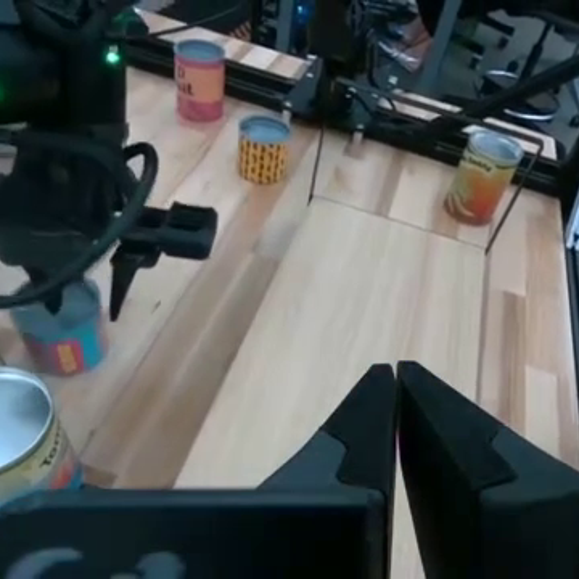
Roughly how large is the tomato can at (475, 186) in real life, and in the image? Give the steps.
Real size ≈ 11.1 cm
Edge pixels: (460, 219), (501, 135)
Size in pixels = sqrt((501 - 460)^2 + (219 - 135)^2) = 93 px
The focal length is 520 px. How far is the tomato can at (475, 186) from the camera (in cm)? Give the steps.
Distance = focal length * real size / size in pixels = 520 * 11.1 / 93 = 62.1 cm
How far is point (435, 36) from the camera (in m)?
2.055
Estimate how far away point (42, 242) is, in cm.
29.7
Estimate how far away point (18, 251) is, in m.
0.301
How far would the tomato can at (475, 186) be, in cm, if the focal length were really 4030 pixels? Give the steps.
Distance = focal length * real size / size in pixels = 4030 * 11.1 / 93 = 481.0 cm
